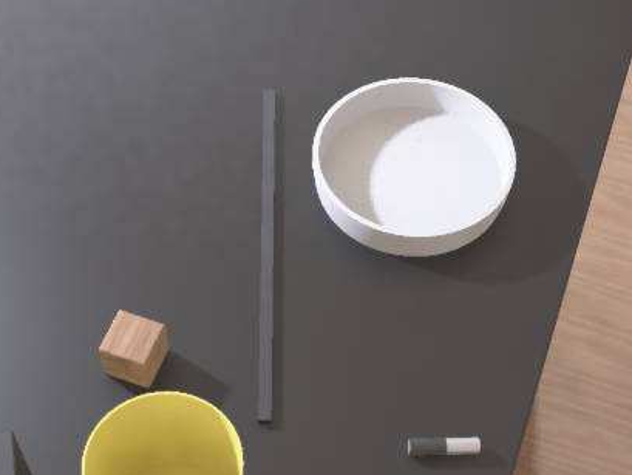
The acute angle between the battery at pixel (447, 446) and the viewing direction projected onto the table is 86°.
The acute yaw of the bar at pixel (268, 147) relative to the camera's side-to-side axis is 89°.
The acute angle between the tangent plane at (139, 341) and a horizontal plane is 0°.
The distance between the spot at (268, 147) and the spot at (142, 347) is 202 mm.
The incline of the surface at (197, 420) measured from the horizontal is 87°.
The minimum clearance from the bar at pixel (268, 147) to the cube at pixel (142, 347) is 60 mm.
